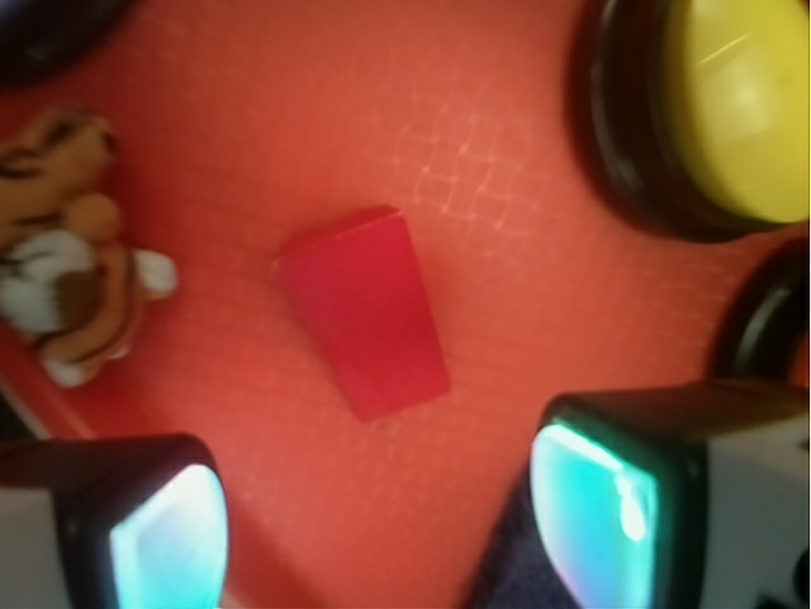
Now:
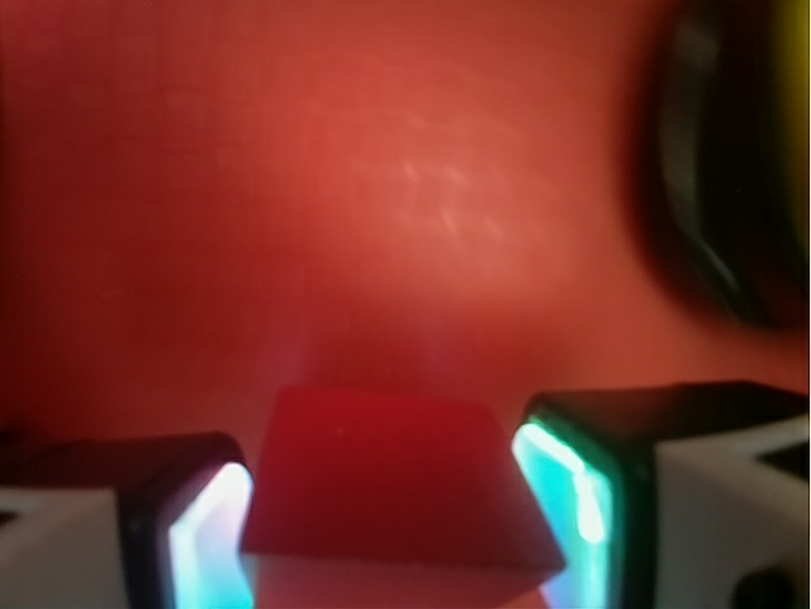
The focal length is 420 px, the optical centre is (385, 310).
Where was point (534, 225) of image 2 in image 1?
[528, 111]
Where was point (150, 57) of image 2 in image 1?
out of view
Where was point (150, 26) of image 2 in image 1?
out of view
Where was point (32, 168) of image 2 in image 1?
out of view
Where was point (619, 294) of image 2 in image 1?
[579, 189]
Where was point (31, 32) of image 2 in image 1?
out of view
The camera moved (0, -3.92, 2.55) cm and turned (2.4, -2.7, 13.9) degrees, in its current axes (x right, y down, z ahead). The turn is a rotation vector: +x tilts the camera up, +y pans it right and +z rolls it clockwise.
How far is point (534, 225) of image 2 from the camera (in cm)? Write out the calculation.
Match in image 1: (528, 111)
Lens distortion: small
Without the rotation = (528, 111) rotated by (-2.4, 2.7, -13.9) degrees = (497, 99)
Parallax in y = 99 - 225 = -126 px
Pixels from centre = 99 - 310 = -211 px
Depth = (focal length * move down - pixels from centre * move ahead) / parallax = (420 * (-3.92) - (-211) * 2.55) / (-126) = (-1646.4 - (-538.05)) / (-126) = -1108.35 / (-126) = 8.8 cm
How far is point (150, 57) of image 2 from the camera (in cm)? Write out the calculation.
Match in image 1: out of view, so can't triangulate
Depth ~ 6.6 cm
